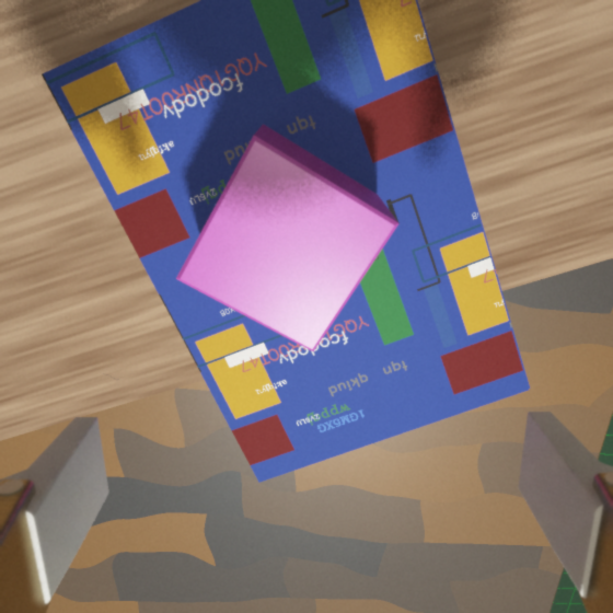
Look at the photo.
The camera sees the book at (359,120) at a depth of 0.241 metres.
In terms of distance to the camera, between the cube at (288,240) and the spot at pixel (143,50) the larger belongs to the spot at pixel (143,50).
Looking through the camera, the spot at pixel (587,277) is about 0.290 metres away.
The scene depth at the spot at pixel (359,458) is 0.328 metres.
Seen from the camera, the spot at pixel (304,539) lies at a depth of 0.350 metres.
Looking through the camera, the spot at pixel (482,134) is about 0.263 metres away.
The estimated depth of the spot at pixel (143,476) from the camera is 0.331 metres.
